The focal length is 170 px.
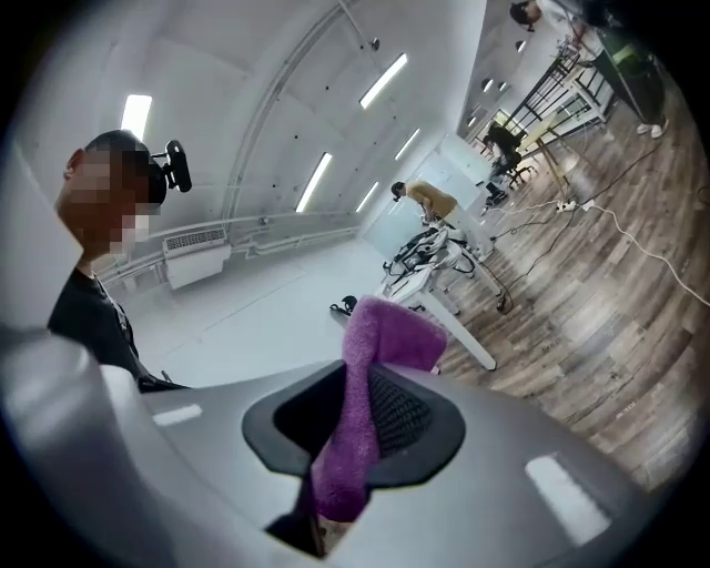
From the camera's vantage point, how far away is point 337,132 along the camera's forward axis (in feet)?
9.224

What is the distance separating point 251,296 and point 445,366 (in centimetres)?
282.2

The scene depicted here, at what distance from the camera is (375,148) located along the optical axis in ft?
13.892

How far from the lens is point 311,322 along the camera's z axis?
2.847 metres

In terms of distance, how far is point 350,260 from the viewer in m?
4.806

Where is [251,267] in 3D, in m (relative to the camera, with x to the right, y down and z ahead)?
(-2.019, -0.196, 2.833)

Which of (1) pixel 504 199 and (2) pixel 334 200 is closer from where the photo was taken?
(1) pixel 504 199

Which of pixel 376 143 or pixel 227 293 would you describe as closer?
pixel 227 293

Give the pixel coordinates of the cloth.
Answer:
(363, 401)

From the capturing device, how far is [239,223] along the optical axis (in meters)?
2.501

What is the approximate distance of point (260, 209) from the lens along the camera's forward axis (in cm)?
285.2

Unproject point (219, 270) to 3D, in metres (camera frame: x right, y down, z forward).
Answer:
(-2.157, -0.127, 2.156)

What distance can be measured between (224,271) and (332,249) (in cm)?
283.8

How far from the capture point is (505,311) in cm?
102.3

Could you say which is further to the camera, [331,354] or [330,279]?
[330,279]

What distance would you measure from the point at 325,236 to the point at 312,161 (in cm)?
194.5

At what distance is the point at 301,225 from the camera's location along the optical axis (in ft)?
13.561

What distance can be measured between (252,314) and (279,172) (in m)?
2.491
